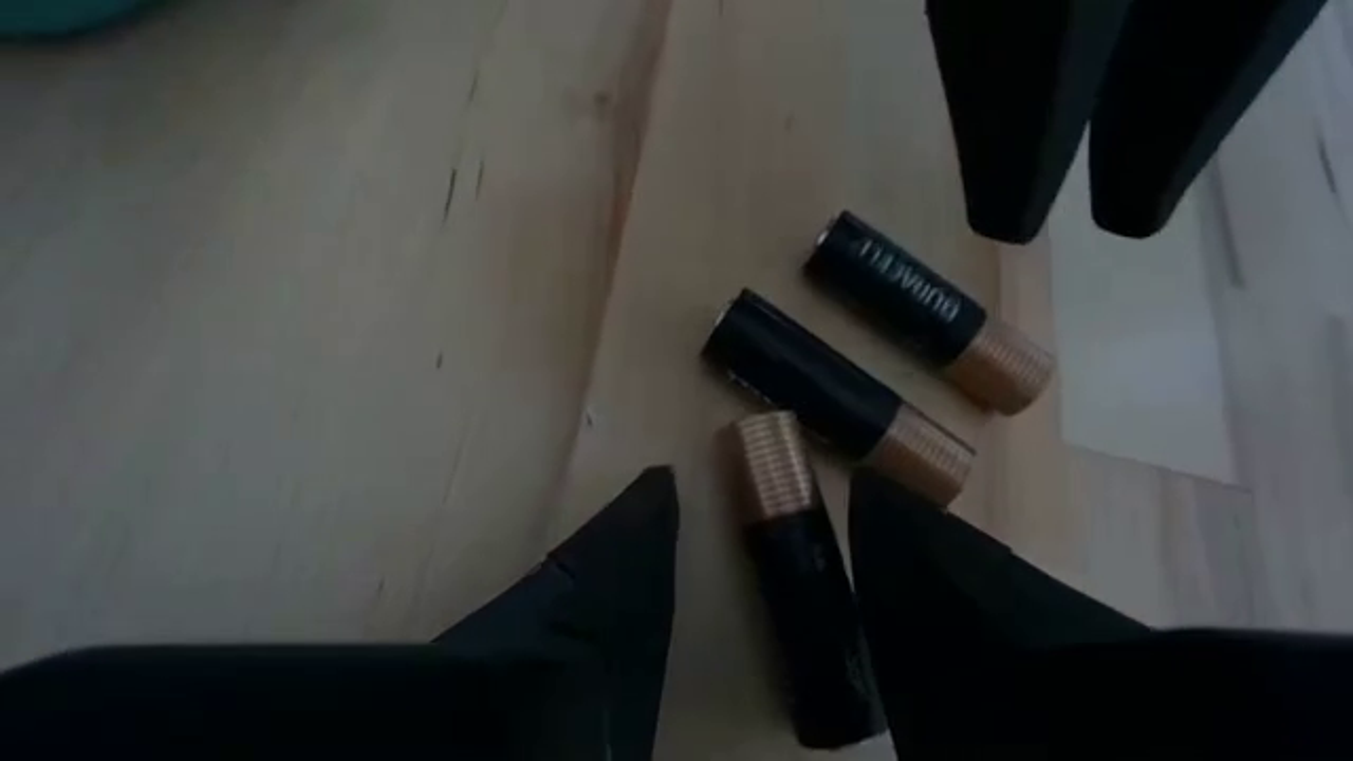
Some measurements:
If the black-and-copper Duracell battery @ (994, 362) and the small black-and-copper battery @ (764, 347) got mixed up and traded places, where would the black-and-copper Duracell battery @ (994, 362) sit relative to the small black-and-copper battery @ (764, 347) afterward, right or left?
Left.

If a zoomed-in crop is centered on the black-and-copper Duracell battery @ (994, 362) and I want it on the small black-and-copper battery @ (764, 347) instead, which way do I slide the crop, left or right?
Left.

